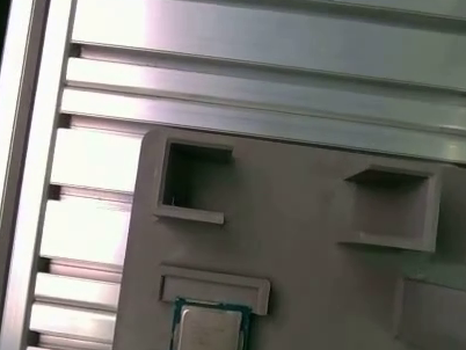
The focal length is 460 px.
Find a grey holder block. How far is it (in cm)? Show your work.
Pixel: (179, 283)
Edge pixels: (160, 282), (268, 297)
Size in the image = sqrt((268 - 160)**2 + (297 - 282)**2) = 109 px
Actual size ~ 5.4 cm
Depth = focal length * actual size / size in the image = 460 * 5.4 / 109 = 22.8 cm
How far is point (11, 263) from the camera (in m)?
0.250
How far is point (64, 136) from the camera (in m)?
0.253
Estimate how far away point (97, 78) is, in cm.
25.5
